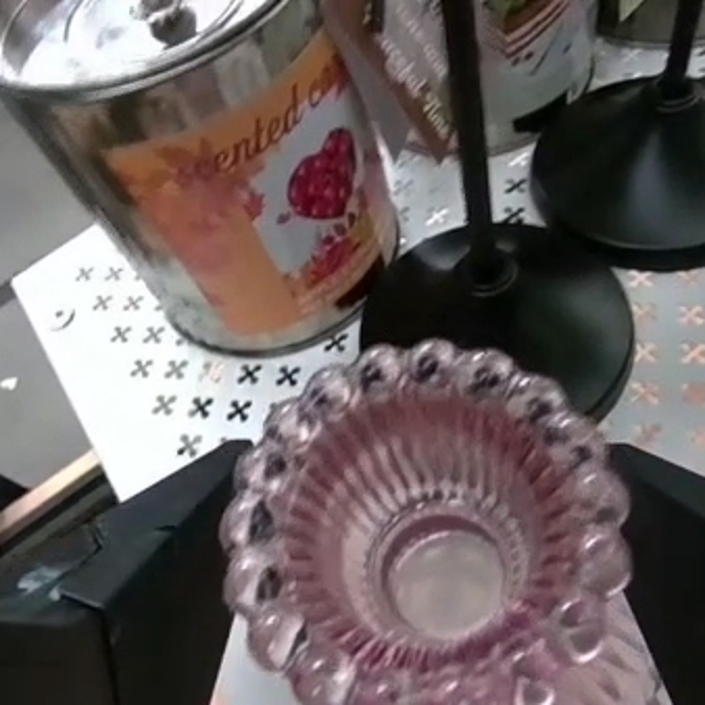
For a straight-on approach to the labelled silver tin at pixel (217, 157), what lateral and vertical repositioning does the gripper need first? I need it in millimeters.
39 left, 49 up
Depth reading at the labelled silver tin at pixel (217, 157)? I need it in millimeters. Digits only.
131
